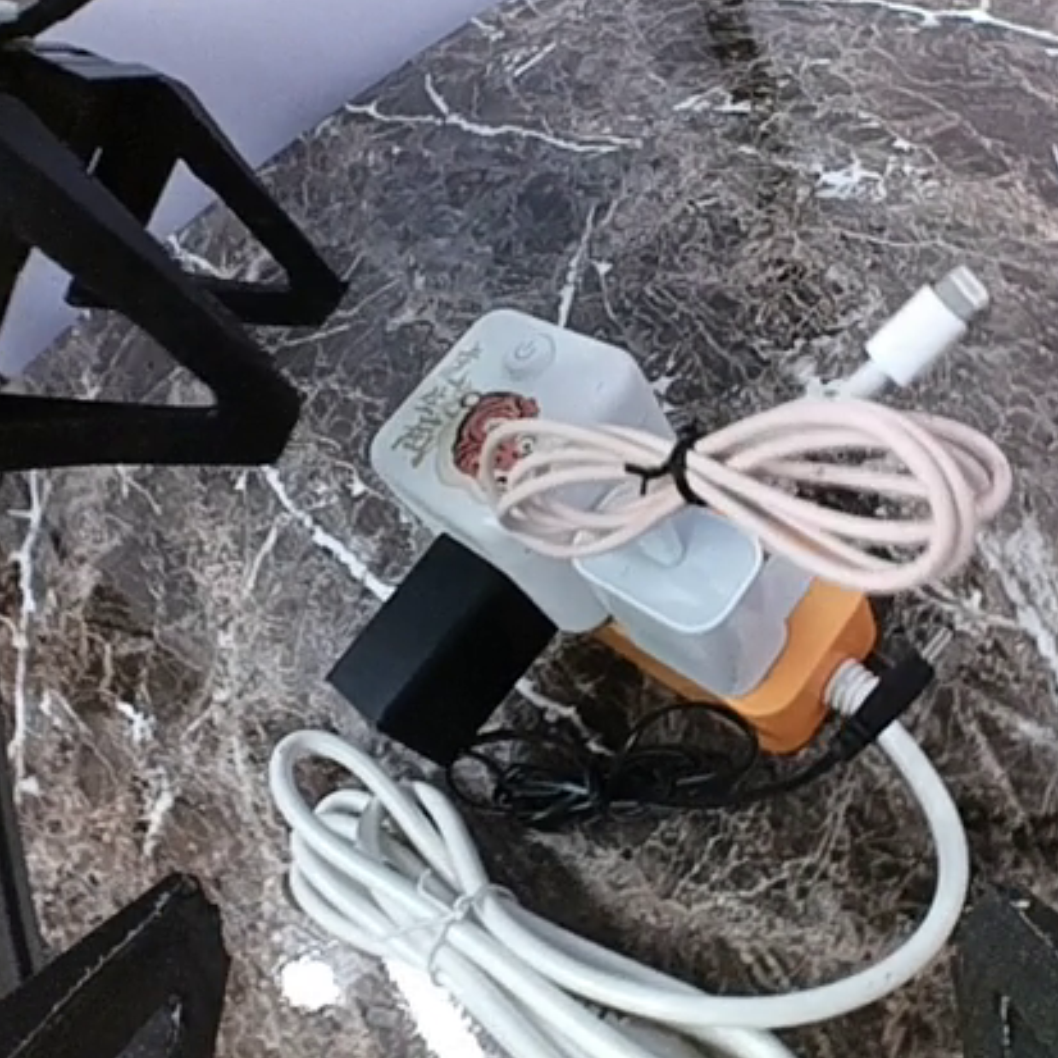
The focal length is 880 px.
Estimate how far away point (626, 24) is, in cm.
50.7
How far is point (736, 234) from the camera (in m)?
0.353
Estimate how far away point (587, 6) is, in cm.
54.3
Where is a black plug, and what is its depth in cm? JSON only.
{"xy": [439, 649], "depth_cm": 20.1}
